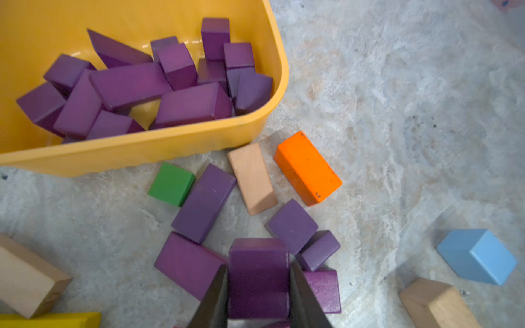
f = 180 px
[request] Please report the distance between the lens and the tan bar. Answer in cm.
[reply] about 17.0 centimeters
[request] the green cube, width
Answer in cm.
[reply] about 3.1 centimeters
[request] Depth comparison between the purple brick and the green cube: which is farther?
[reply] the green cube
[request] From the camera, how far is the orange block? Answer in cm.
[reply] about 16.2 centimeters
